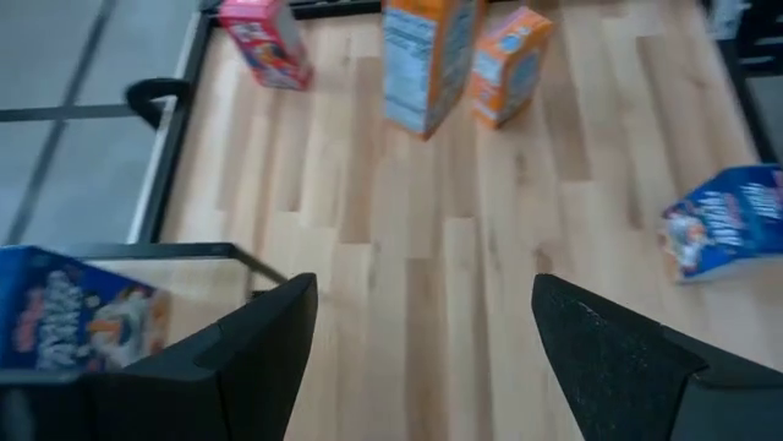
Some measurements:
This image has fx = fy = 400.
Input: would 36cm of forward travel leave the gripper short of the orange box at [431, 26]
Return a boolean.
Output: False
Input: How far should the end effector advance along its axis to be level with the blue cereal box at [724, 222]? Roughly is fine.
Output: About 22cm
Input: Side of the blue cereal box at [724, 222] with respect to the end effector: left or right?
Output: Right
